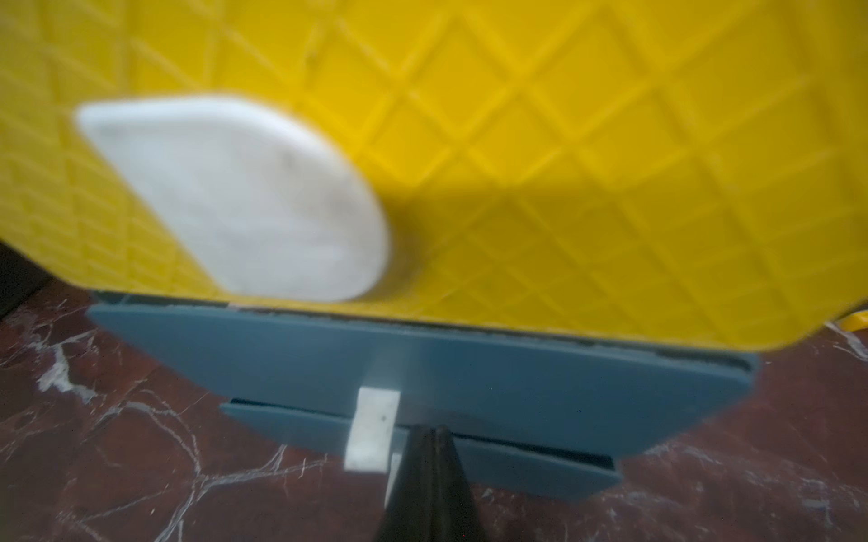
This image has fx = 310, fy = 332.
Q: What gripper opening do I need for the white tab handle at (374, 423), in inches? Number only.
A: 0.5
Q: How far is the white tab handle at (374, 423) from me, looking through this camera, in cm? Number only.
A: 9.3
